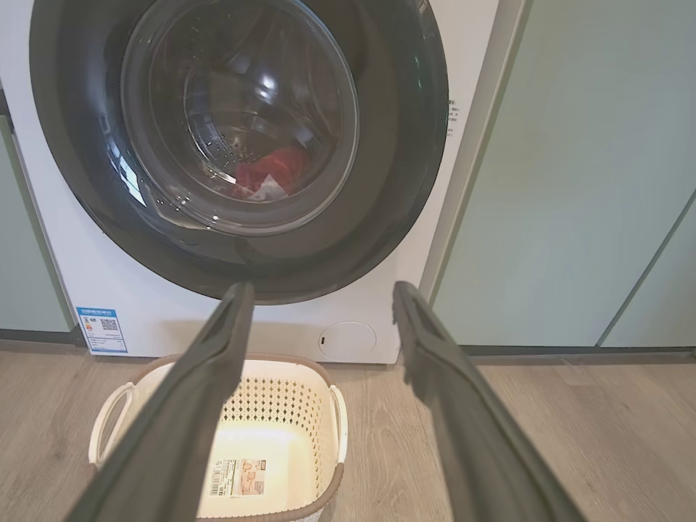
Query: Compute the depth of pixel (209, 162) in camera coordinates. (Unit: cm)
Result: 50.1 cm.
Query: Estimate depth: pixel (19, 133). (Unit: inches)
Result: 16.9 in.
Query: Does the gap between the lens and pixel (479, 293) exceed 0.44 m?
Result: Yes.
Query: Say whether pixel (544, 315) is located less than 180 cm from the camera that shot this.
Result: Yes.
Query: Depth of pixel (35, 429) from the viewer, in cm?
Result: 55.3 cm.
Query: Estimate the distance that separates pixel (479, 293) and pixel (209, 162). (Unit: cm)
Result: 50.8 cm.
